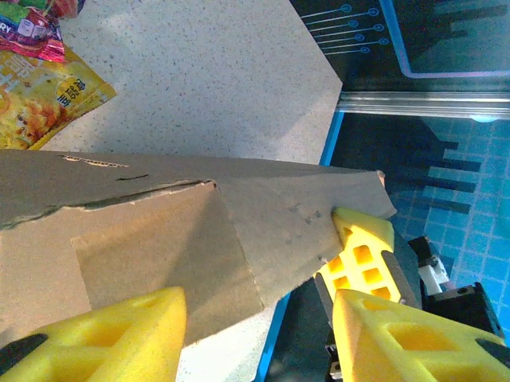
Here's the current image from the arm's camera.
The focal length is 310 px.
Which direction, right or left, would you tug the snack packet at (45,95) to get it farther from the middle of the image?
left

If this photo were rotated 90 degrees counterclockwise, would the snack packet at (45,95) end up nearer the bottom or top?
bottom

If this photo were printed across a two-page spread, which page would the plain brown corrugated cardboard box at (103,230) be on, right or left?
left

